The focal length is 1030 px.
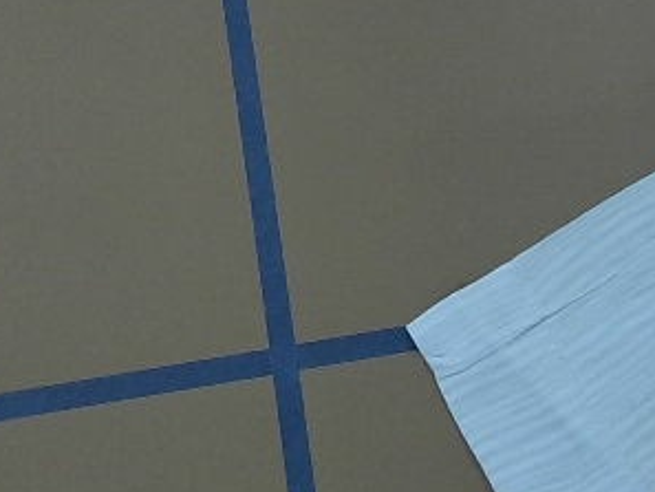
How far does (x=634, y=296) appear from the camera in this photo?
39.0 cm

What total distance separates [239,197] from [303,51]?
6.7 centimetres

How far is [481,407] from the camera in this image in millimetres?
384

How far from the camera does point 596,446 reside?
376 millimetres

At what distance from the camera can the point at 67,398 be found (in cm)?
39.3

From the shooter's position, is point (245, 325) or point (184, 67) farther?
point (184, 67)

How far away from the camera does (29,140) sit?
0.417 meters

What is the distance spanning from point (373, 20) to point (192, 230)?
11.4cm

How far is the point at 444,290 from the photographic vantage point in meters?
0.397

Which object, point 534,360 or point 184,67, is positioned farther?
point 184,67

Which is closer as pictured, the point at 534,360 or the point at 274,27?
the point at 534,360

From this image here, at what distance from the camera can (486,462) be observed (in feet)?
1.246

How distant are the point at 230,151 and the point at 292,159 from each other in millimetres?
25

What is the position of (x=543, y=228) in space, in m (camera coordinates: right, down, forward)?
(0.086, -0.007, 0.402)

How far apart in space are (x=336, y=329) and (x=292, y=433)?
41 millimetres

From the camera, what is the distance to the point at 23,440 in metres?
0.390

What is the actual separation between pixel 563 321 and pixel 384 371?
71 mm

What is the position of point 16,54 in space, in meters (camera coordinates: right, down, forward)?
(-0.125, -0.078, 0.426)

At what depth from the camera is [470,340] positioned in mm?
388

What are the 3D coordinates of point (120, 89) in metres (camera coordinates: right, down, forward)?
(-0.083, -0.063, 0.421)

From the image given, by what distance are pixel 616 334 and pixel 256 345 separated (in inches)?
5.39
